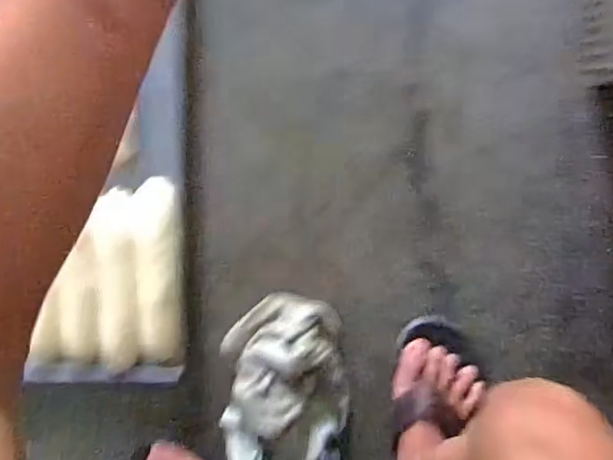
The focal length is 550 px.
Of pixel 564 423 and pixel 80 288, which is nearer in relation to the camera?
pixel 564 423

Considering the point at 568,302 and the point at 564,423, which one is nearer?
the point at 564,423

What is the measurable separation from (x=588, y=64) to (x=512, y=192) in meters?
0.161

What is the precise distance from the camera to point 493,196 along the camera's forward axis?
641mm

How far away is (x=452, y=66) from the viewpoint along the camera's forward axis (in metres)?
0.618

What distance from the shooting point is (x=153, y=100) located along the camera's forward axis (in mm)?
609

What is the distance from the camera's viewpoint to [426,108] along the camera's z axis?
63.5cm

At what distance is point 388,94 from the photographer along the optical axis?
0.633 m

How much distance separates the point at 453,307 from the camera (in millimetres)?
653

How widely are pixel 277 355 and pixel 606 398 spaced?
357 mm

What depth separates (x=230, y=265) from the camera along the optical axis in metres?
0.663

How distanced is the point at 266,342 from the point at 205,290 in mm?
98

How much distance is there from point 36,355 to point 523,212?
1.959ft

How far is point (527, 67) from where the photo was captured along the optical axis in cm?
60.1

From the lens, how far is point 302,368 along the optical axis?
63.7cm

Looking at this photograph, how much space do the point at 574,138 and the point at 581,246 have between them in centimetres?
12.1

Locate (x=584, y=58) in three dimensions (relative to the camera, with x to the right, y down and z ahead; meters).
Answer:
(0.296, -0.182, 0.562)

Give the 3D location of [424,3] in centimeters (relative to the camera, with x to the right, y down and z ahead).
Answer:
(13.3, -25.7, 60.0)

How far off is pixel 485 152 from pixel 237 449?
455mm

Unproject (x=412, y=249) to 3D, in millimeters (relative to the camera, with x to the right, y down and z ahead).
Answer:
(129, 23, 661)
